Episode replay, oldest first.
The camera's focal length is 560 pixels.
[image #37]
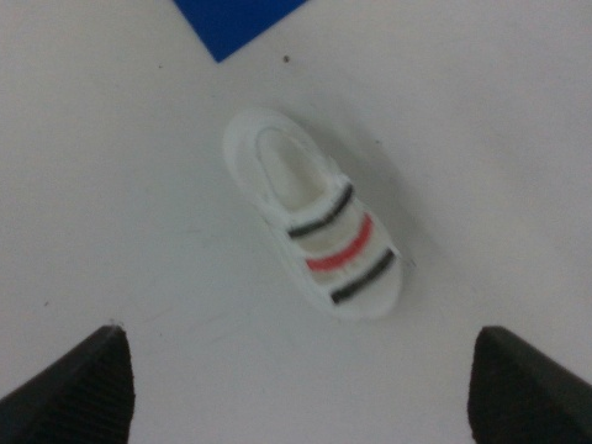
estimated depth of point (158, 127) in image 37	0.309 m
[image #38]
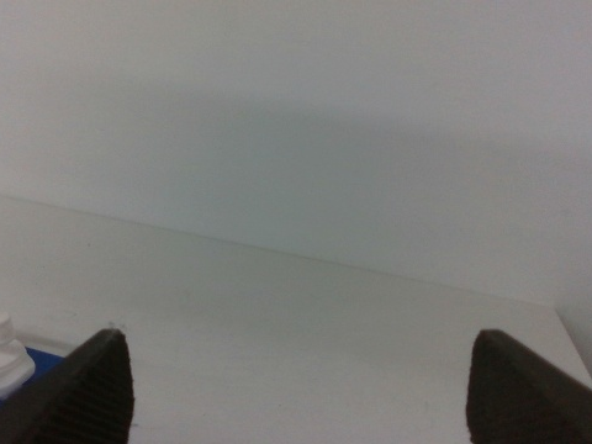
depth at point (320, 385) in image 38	0.452 m
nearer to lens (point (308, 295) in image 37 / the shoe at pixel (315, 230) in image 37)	The shoe at pixel (315, 230) in image 37
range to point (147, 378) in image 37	0.318 m
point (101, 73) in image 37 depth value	0.303 m
